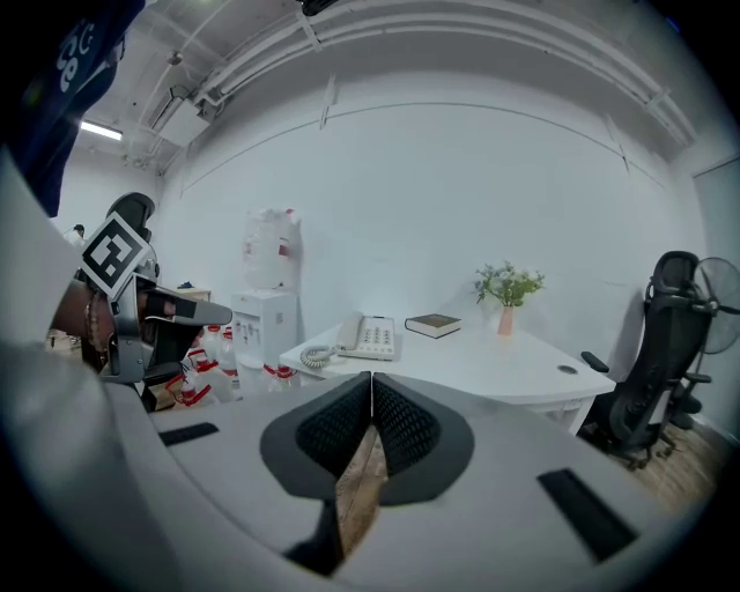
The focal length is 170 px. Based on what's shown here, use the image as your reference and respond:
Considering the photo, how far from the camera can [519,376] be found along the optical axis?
33.9 cm

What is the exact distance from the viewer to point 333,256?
3.347 ft

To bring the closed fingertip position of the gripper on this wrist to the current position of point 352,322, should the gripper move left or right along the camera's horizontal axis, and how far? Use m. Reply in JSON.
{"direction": "left", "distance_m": 0.045}

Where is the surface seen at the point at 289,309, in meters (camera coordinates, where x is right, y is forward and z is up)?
(-0.496, 1.023, -0.114)

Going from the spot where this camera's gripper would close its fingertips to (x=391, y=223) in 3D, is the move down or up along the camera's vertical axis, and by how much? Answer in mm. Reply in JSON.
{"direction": "up", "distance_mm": 423}

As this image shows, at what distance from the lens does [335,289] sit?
1.027 m

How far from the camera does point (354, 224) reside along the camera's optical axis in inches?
38.48

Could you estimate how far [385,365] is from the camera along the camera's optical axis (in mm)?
412

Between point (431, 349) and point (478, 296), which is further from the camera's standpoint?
point (478, 296)

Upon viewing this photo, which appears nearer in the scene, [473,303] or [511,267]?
[511,267]

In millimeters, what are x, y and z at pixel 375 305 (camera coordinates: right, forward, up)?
(31, 966, -83)

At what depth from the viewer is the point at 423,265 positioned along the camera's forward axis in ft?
2.907

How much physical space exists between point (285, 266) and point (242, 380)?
0.803 m

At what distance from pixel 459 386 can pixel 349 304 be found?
2.492ft

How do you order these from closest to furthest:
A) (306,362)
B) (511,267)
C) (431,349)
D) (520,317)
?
(306,362)
(431,349)
(511,267)
(520,317)

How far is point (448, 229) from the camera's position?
84.2 cm

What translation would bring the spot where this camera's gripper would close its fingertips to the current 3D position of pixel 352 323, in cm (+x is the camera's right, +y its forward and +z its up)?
(-4.5, 39.8, -4.2)

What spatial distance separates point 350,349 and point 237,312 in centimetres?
83.5

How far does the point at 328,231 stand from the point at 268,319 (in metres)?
0.617

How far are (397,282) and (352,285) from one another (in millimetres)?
258

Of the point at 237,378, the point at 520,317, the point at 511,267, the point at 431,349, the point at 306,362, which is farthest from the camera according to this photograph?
the point at 237,378

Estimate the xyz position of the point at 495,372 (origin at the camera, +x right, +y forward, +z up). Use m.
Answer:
(0.327, 0.373, -0.214)

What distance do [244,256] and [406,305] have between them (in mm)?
947

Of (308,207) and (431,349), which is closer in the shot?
(431,349)

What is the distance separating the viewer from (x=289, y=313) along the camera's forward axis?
102.6 cm

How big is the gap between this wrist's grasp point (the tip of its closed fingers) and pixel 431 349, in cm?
49.1

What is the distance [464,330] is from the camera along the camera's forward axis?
754 millimetres
